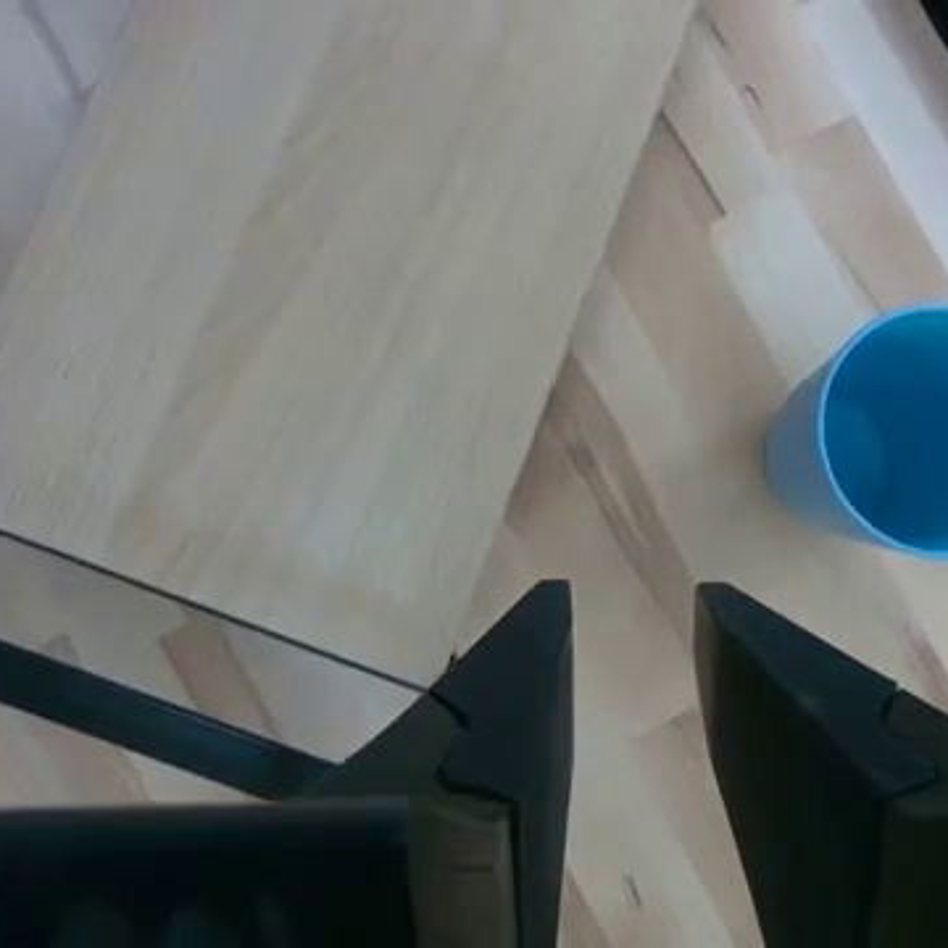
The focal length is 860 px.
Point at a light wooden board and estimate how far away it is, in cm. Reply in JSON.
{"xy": [246, 409], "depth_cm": 30.4}
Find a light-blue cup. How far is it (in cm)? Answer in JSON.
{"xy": [912, 448], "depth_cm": 34.3}
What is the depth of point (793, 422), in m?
0.295
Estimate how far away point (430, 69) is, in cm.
32.0
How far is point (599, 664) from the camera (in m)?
0.349
